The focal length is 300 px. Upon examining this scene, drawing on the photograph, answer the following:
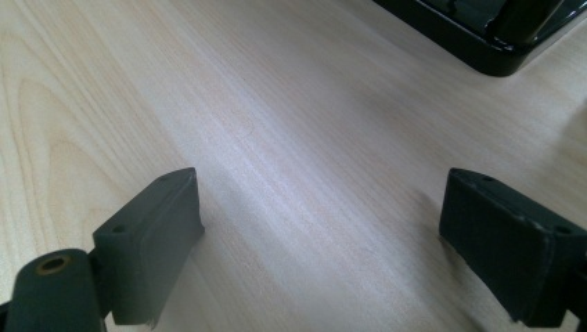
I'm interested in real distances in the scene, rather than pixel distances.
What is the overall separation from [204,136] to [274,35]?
0.07 meters

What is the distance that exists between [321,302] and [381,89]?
0.295 ft

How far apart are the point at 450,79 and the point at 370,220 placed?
0.08 meters

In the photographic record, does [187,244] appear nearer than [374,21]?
Yes

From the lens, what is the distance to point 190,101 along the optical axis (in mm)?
129

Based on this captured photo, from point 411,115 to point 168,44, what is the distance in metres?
0.12

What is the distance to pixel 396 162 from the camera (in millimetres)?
113

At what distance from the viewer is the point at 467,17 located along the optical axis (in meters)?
0.13

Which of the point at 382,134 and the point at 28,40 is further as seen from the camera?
the point at 28,40

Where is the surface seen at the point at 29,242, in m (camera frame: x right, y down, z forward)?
(-0.089, 0.026, 0.101)

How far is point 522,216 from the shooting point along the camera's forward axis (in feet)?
0.21

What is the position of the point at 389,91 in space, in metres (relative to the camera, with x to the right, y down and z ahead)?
(0.042, -0.032, 0.130)

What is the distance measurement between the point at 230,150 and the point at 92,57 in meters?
0.09

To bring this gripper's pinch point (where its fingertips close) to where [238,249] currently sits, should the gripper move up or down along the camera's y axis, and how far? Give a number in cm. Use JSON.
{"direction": "down", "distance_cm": 1.9}

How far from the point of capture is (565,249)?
58 mm

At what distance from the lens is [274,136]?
120 mm

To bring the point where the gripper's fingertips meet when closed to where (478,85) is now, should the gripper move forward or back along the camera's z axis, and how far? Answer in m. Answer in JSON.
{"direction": "forward", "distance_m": 0.019}

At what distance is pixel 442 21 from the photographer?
135 mm

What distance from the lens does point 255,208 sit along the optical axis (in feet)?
0.35

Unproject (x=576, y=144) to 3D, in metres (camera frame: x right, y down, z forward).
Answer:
(0.110, -0.009, 0.116)

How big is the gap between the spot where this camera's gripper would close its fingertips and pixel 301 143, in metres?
0.02

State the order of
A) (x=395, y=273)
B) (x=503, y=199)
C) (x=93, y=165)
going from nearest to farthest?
(x=503, y=199) → (x=395, y=273) → (x=93, y=165)

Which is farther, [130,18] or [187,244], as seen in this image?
[130,18]

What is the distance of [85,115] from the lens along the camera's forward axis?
0.415 feet

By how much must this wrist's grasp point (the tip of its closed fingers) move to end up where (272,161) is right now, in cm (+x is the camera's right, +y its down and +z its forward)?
(-1.7, -1.0, 0.2)

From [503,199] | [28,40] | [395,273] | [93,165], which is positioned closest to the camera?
[503,199]

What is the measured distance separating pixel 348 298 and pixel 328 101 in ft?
0.25
